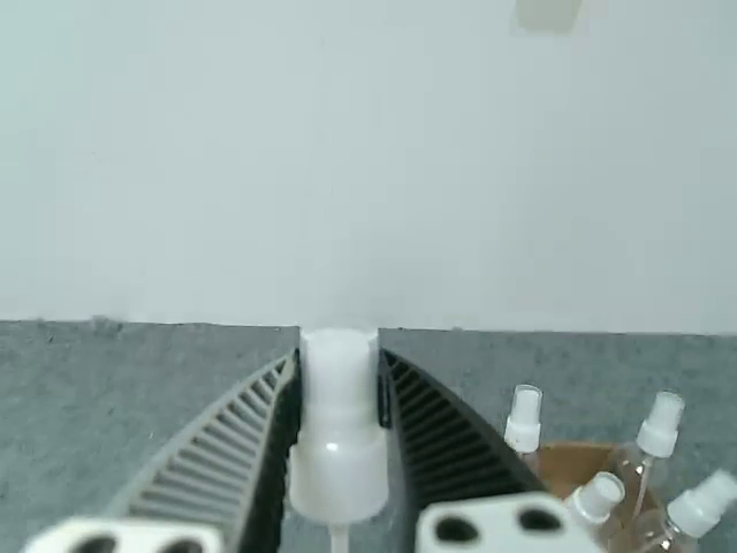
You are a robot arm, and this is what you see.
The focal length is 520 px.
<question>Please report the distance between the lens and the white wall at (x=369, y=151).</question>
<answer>Approx. 50.1 cm</answer>
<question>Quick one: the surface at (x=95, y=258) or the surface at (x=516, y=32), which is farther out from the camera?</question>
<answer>The surface at (x=95, y=258)</answer>
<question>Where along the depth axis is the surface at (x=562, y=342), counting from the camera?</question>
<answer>Approx. 59.0 cm</answer>
